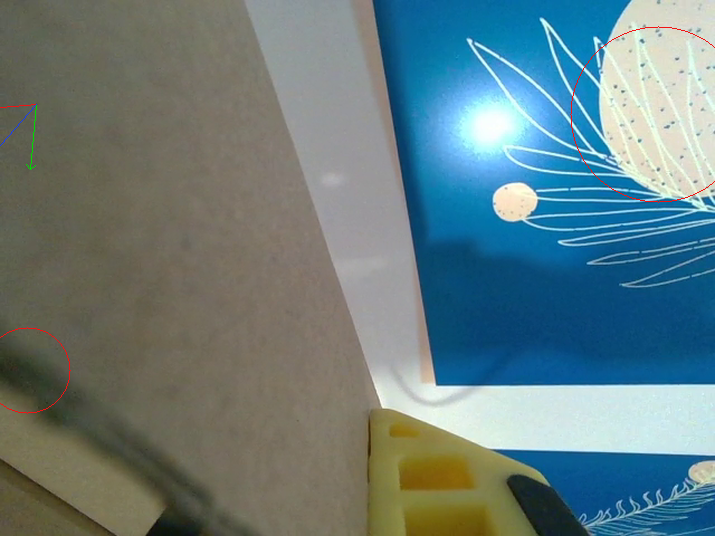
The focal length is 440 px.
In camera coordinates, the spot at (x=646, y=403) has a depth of 0.468 metres.
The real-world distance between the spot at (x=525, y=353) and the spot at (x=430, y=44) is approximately 0.313 metres.
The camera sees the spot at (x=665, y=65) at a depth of 0.285 metres.
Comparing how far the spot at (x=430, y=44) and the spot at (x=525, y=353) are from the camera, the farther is the spot at (x=525, y=353).
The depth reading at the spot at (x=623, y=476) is 0.549 metres.
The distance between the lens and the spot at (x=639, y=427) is 0.492 metres.
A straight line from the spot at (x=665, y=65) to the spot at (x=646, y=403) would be 0.351 metres long.
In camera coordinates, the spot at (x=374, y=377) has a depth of 0.512 metres.
